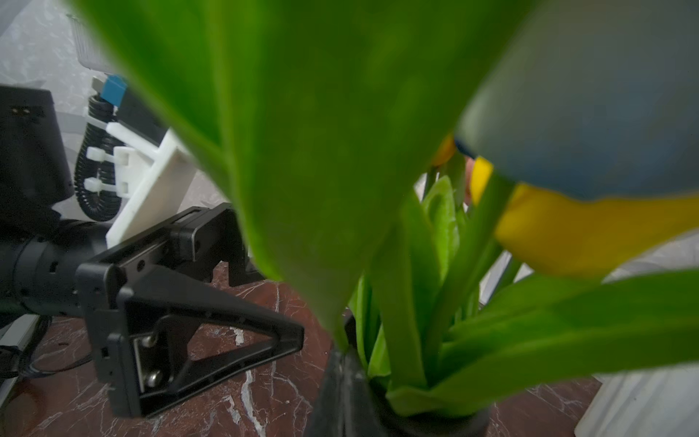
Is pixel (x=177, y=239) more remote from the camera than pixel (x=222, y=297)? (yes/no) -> yes
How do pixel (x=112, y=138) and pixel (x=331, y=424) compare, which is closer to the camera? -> Pixel (x=331, y=424) is closest.
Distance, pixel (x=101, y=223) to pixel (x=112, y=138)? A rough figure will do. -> My estimate is 2 inches.
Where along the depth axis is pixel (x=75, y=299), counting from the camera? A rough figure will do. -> Pixel (x=75, y=299) sits about 5 inches away.
